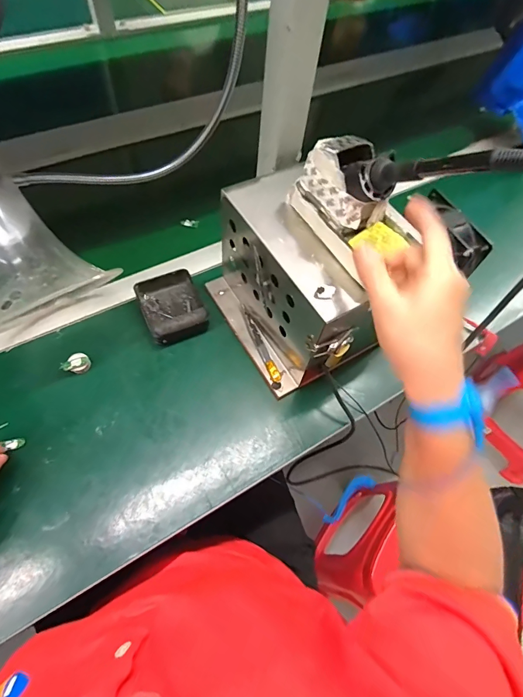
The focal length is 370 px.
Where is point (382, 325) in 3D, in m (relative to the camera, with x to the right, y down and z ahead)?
(0.088, -0.016, 0.268)

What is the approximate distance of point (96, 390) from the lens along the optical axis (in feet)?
1.483

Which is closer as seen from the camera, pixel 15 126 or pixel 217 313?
pixel 217 313

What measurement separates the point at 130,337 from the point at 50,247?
144 mm

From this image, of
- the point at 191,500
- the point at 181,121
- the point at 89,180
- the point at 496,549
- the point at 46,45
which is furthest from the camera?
the point at 46,45

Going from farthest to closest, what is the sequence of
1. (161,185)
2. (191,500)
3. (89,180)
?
1. (161,185)
2. (89,180)
3. (191,500)

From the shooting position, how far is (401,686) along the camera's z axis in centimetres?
21.4

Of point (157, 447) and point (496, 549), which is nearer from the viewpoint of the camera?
point (496, 549)

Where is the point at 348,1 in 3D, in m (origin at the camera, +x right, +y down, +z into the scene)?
(0.263, -1.044, 1.109)

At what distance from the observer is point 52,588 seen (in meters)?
0.353

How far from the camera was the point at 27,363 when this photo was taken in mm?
456

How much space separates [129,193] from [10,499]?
896mm

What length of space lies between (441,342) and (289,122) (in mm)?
322

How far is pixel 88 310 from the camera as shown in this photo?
0.501 metres

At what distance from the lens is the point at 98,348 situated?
47.8cm

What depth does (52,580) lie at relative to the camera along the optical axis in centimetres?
35.5

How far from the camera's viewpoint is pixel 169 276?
20.39 inches

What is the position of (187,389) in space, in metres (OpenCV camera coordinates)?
(-0.092, 0.051, 0.457)

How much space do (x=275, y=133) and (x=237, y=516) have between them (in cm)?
56.9

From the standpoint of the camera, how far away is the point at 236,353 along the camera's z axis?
0.491m

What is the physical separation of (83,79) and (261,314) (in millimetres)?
807

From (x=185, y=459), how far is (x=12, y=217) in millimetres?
325

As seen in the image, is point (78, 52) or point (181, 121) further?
point (78, 52)
